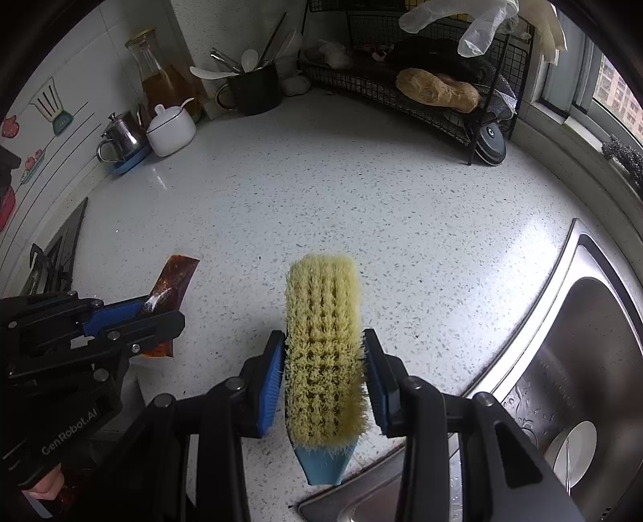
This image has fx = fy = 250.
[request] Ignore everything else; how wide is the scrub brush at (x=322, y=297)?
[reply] 1.3 inches
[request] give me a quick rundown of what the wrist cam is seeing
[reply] A speckled light kitchen countertop with a metal sink on the right that has a white dish in it. The gripper is at a brush with pale yellow bristles, and another black gripper on the left is by a shiny brown wrapper. Along the back are a small white pot, a metal pot, a dark mug of utensils and a black wire rack.
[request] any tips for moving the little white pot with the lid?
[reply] Keep it upright, watch the lid
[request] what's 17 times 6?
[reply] 102
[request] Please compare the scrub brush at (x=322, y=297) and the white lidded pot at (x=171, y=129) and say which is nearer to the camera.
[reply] the scrub brush
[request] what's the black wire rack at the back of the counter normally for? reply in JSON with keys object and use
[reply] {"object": "black wire rack", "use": "holding and organizing kitchen items"}
